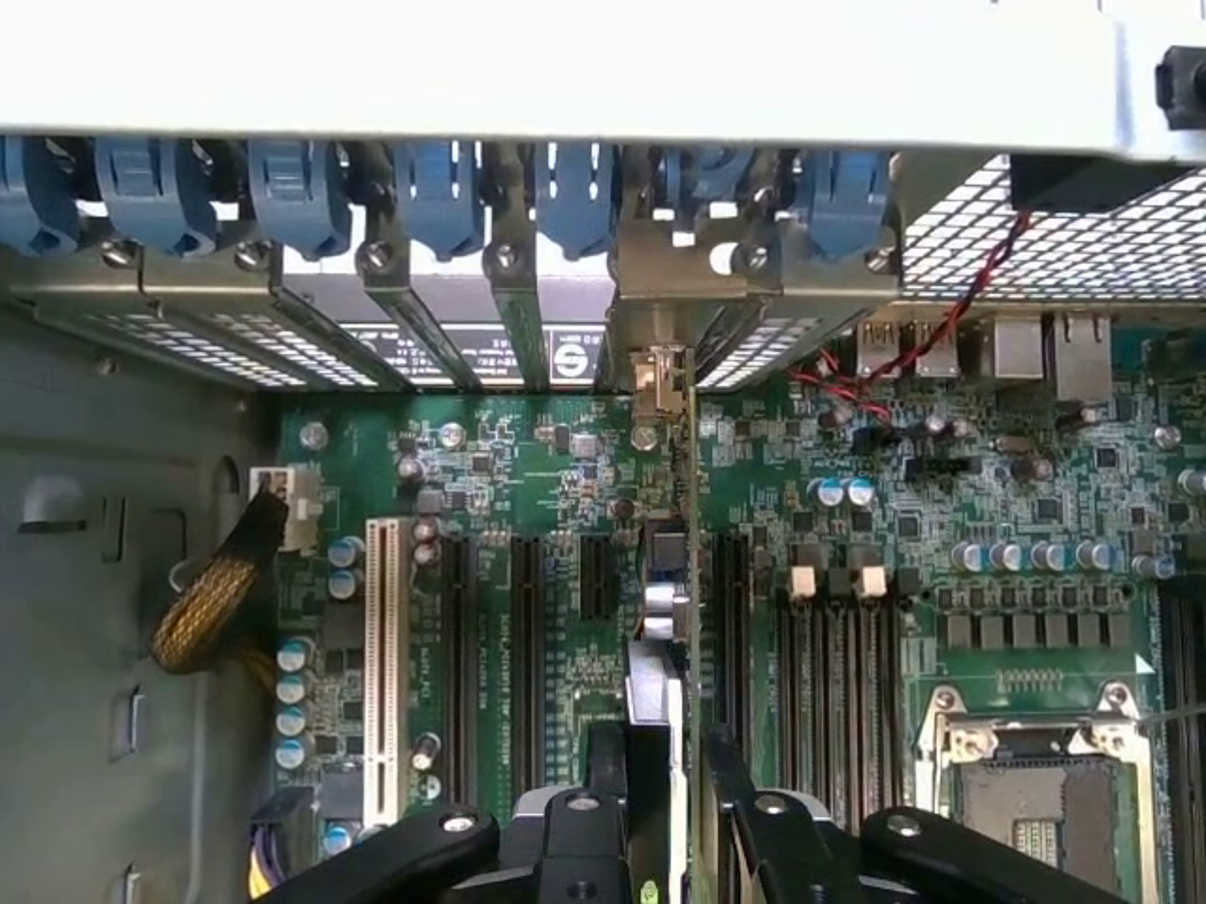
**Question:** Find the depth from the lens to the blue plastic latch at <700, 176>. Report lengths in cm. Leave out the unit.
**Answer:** 11.0

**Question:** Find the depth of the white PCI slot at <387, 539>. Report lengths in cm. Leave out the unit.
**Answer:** 21.3

